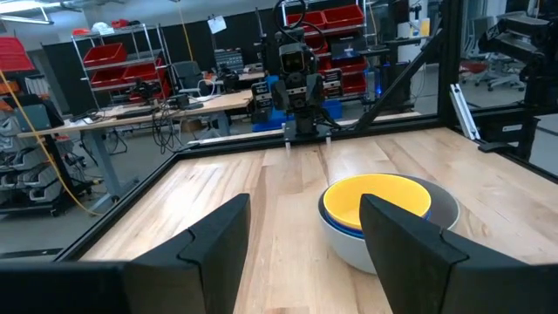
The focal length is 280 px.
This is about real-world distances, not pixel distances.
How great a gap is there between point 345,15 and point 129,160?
3.73m

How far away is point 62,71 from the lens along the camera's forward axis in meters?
3.73

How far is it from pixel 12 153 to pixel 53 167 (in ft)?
0.93

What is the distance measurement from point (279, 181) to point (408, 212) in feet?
1.64

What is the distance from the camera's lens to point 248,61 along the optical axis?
14.704ft

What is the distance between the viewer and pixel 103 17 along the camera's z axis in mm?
4124

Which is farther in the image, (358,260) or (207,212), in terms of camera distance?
(207,212)

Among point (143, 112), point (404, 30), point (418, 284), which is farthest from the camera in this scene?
point (404, 30)

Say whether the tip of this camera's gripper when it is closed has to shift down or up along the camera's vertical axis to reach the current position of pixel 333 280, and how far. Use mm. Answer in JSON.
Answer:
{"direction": "down", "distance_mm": 118}

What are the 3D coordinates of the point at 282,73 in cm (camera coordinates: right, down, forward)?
(0.1, -17.1, 56.4)

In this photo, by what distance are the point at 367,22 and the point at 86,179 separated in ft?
14.10

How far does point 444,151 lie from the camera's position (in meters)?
0.60

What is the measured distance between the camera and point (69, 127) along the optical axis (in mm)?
2162

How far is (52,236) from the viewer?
211.4 centimetres

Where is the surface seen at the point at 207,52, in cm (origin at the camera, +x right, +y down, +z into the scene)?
(-115.1, -165.3, 435.7)

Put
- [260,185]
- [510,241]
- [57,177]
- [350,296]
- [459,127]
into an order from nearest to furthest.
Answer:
[350,296] < [510,241] < [260,185] < [459,127] < [57,177]

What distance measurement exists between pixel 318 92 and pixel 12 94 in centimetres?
262.3

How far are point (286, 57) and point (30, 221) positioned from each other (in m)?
2.95

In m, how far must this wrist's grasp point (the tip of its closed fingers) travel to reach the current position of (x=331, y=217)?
0.21

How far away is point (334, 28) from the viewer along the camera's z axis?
4333 millimetres

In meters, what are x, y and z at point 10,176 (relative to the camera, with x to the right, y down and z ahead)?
(-2.298, 0.145, 2.375)

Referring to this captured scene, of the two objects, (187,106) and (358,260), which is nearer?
(358,260)

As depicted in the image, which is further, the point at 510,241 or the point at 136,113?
the point at 136,113

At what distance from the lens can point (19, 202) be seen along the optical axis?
247.9 centimetres

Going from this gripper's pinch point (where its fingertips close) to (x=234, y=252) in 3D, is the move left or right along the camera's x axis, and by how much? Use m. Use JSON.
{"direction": "left", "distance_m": 0.024}

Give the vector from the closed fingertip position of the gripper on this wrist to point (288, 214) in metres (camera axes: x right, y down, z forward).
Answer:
(0.001, 0.070, 0.352)

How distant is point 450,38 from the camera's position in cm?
66.3
